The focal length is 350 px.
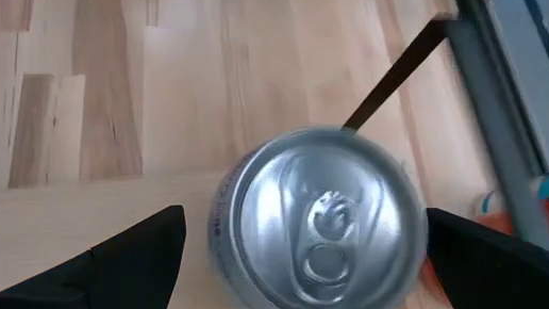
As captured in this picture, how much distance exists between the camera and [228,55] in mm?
303

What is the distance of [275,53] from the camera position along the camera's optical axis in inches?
12.29

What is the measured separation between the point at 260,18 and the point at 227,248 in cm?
27.8

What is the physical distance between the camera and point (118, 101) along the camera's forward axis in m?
0.272

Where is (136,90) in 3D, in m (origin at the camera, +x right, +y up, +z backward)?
(-0.110, 0.051, -0.278)

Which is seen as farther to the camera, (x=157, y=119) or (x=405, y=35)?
(x=405, y=35)

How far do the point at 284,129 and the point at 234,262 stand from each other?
20.5 cm

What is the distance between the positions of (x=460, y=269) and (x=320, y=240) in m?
0.036

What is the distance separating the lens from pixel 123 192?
0.675 ft

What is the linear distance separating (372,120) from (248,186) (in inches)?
9.20

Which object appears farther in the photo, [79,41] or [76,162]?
[79,41]

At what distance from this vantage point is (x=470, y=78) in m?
0.103

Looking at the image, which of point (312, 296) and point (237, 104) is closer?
point (312, 296)

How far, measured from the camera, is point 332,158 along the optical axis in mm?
99

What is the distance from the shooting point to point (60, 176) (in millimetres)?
246

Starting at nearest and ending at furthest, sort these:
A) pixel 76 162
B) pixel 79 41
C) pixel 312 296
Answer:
pixel 312 296 → pixel 76 162 → pixel 79 41

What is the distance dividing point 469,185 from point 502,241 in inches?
9.78

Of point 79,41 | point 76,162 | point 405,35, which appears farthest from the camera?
point 405,35

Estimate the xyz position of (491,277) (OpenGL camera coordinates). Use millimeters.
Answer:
(49, -28, -76)

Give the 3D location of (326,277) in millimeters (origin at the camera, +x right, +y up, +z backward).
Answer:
(13, -32, -89)

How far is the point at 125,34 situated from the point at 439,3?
0.320 m

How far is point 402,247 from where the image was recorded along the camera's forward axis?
0.094 metres

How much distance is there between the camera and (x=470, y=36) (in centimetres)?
10.7
